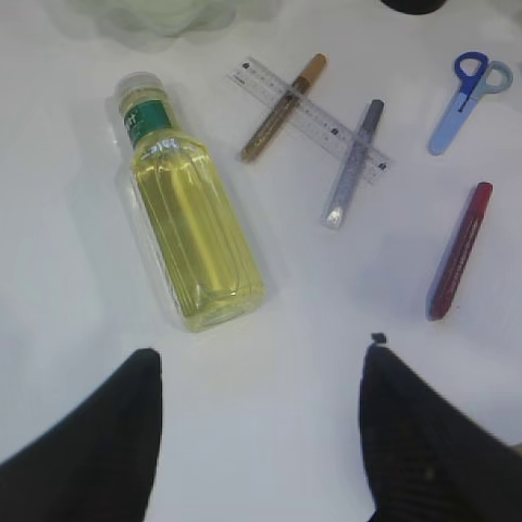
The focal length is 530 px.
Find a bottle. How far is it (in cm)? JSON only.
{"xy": [206, 260], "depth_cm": 35.6}
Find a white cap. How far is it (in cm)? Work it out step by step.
Position in the image: (138, 81)
Edge pixels: (116, 90), (158, 78)
Size in pixels = √((158 − 116)² + (90 − 78)²) = 44 px
True size ≈ 3.4 cm
Distance = focal length × true size ÷ size in pixels = 530 × 3.4 ÷ 44 = 41.0 cm
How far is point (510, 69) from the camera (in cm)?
50.7
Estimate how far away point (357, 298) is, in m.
0.412
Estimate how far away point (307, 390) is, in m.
0.384
